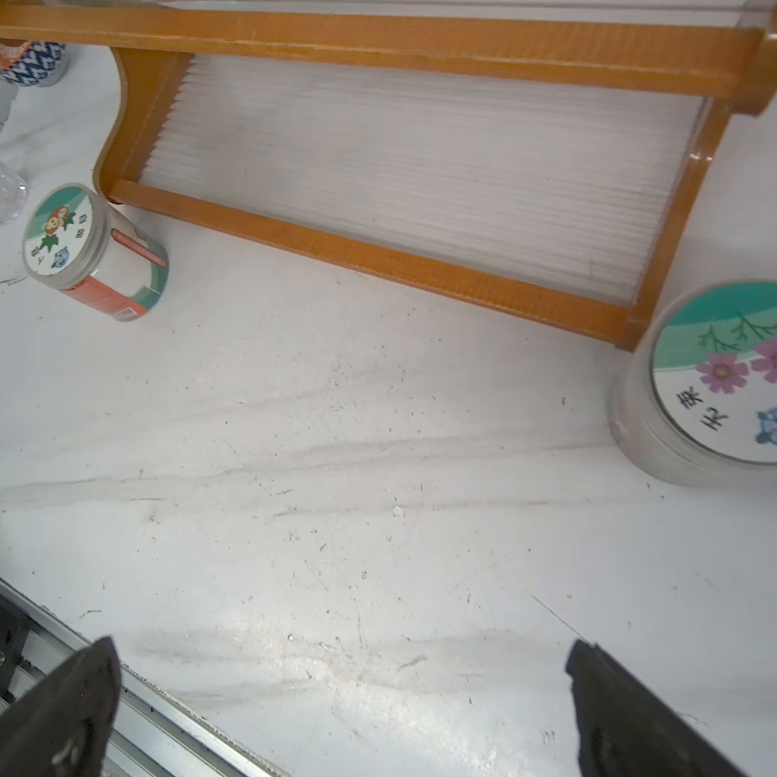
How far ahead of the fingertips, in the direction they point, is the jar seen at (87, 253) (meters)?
Something like 0.324 m.
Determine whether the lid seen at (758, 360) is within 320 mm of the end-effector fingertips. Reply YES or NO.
YES
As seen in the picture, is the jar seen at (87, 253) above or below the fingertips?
The jar seen at (87, 253) appears above the fingertips in the picture.
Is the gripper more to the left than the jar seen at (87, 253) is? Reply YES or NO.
NO
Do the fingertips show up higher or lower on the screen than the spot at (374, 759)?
In the shot, the fingertips appear higher than the spot at (374, 759).
